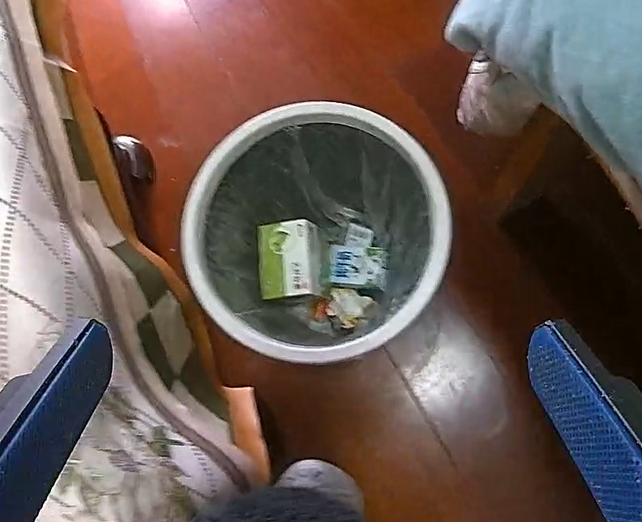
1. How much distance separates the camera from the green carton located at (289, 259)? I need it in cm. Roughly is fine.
56cm
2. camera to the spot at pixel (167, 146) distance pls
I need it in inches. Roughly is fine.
32in
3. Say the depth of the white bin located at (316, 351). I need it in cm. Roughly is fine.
43cm
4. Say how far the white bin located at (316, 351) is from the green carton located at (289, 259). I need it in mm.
160mm
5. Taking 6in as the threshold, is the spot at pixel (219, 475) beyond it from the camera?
Yep
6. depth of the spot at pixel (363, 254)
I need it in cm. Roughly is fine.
61cm
